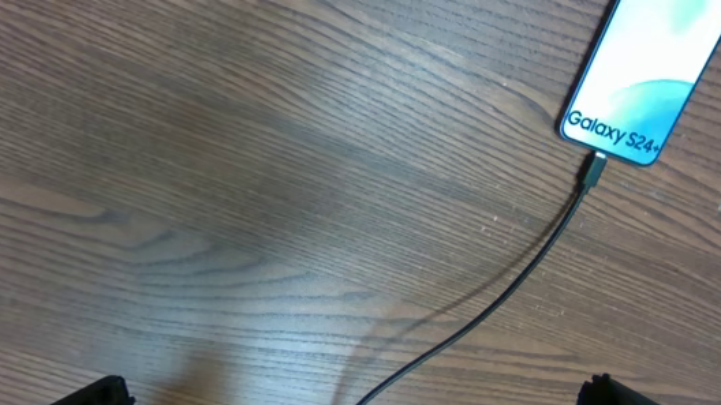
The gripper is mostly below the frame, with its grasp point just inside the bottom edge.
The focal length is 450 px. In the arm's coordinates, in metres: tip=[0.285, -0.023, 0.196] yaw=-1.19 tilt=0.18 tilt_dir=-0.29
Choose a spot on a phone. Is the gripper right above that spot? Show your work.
Phone: at (660, 40)
Spot straight below the gripper: (309, 201)
Gap right in the image ≈ 0.214 m
Gap up in the image ≈ 0.101 m
Image right, in the arm's axes = (cos(yaw), sin(yaw)) = (cos(-1.19), sin(-1.19)) = (0.372, -0.928)
Image up, in the arm's axes = (-sin(yaw), cos(yaw)) = (0.928, 0.372)
Move = gap right * image right + gap up * image up = 0.214 * (0.372, -0.928) + 0.101 * (0.928, 0.372) = (0.173, -0.161) m
Goal = tip + move = (0.285, -0.023) + (0.173, -0.161) = (0.458, -0.184) m
Distance to move = sqrt(0.173^2 + (-0.161)^2) = 0.236 m
Lined up (within 0.02 m)? 0.236 >= 0.02, so no
